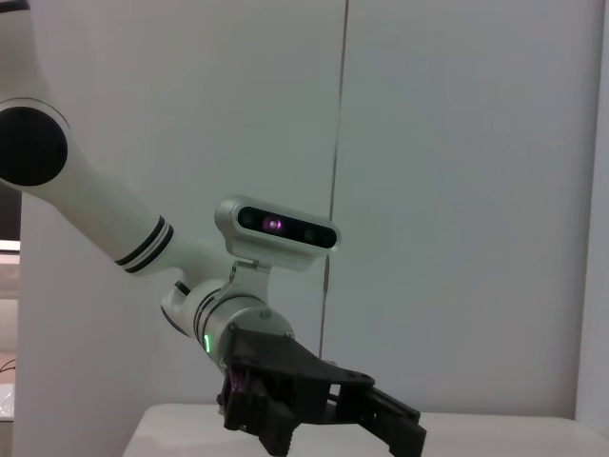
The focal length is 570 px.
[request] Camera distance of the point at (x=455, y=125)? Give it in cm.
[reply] The point at (x=455, y=125) appears at a camera distance of 76 centimeters.
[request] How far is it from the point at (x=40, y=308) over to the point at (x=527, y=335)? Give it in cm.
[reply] The direct distance between the point at (x=40, y=308) and the point at (x=527, y=335) works out to 63 centimeters.
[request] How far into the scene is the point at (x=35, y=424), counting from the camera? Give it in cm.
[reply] The point at (x=35, y=424) lies at roughly 72 centimeters from the camera.
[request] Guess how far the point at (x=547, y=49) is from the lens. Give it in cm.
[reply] The distance from the camera to the point at (x=547, y=49) is 76 centimeters.
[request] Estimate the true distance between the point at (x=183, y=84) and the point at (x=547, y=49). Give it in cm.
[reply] A straight line from the point at (x=183, y=84) to the point at (x=547, y=49) would be 47 centimeters long.
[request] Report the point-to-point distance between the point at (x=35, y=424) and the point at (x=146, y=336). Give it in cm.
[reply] The direct distance between the point at (x=35, y=424) and the point at (x=146, y=336) works out to 17 centimeters.
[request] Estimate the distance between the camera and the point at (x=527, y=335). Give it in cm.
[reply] The point at (x=527, y=335) appears at a camera distance of 79 centimeters.
